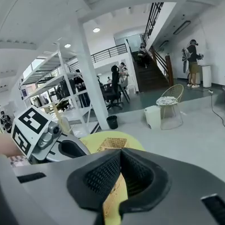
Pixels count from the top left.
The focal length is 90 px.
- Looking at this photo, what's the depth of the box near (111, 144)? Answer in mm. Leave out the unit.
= 447
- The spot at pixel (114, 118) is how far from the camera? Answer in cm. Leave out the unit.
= 203.5
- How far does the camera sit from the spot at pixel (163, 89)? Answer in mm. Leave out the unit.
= 2789
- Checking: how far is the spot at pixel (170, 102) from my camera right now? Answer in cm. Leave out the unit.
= 132.6
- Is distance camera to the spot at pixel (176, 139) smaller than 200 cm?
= Yes.
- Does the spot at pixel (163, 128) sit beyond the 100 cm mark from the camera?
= Yes.
